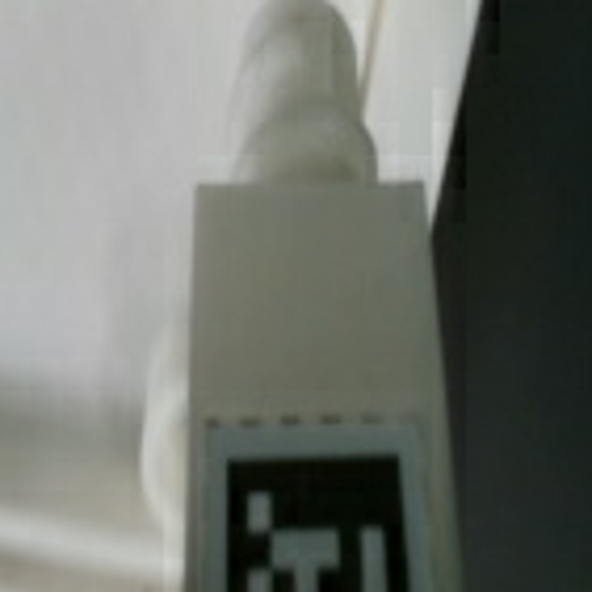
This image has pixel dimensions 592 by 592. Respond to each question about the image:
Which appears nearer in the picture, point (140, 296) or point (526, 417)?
point (140, 296)

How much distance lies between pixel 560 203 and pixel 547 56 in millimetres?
26

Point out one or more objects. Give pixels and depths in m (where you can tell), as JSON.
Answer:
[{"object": "leg", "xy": [304, 94]}, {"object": "white panel", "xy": [6, 266], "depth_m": 0.190}]

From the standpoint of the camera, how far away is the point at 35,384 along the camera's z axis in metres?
0.20

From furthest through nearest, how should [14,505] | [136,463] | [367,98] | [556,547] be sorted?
[556,547] > [136,463] > [14,505] > [367,98]

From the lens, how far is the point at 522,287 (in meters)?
0.21

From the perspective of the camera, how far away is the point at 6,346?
0.643 ft

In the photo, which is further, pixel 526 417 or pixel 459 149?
pixel 526 417

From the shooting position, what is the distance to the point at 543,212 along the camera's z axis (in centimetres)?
20.0

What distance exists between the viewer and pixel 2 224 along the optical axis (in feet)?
0.61

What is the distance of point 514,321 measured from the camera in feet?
0.69

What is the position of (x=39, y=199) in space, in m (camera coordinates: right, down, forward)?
(-0.072, -0.015, 0.185)

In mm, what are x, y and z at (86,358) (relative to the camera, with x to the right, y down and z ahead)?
(-64, 11, 199)

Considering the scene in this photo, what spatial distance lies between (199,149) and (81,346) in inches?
2.00

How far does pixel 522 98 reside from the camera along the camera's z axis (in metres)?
0.19

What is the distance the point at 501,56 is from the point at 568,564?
0.366ft

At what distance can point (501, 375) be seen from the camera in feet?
0.70

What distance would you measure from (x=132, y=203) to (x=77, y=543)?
0.187ft
